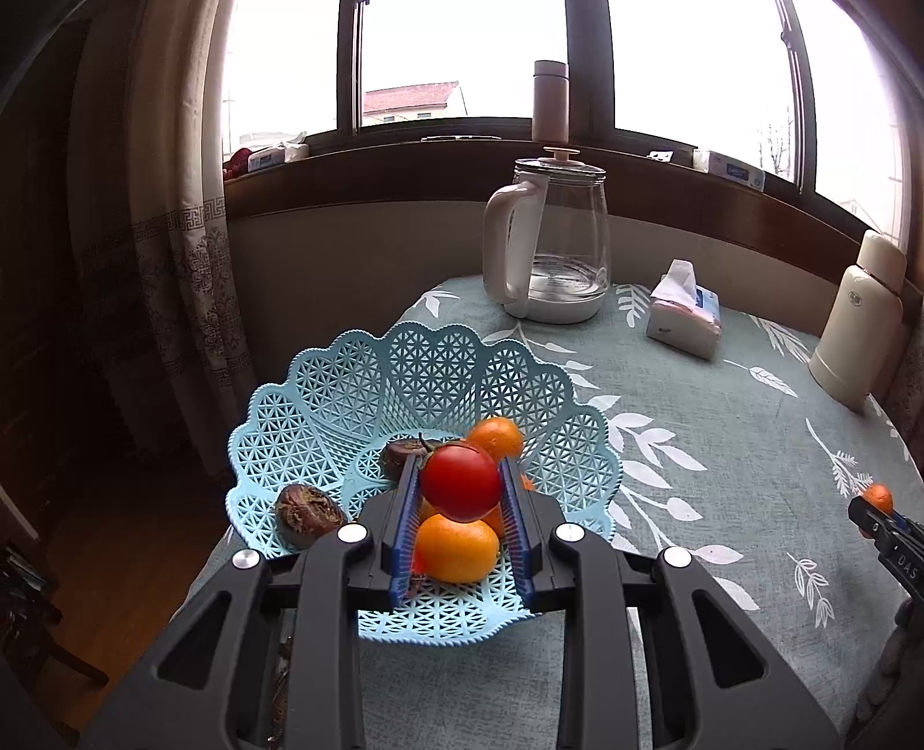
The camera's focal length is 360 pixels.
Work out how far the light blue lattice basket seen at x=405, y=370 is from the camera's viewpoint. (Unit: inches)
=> It's about 10 inches away.
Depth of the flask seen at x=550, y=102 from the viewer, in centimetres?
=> That's 45 centimetres.
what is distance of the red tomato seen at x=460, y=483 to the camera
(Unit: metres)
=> Roughly 0.11 metres from the viewpoint.
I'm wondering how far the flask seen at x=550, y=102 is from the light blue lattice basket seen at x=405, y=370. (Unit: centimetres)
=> Best guess: 53 centimetres.
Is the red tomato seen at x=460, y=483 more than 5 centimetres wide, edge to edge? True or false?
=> False
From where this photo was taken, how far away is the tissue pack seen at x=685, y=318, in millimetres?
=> About 349 millimetres from the camera.
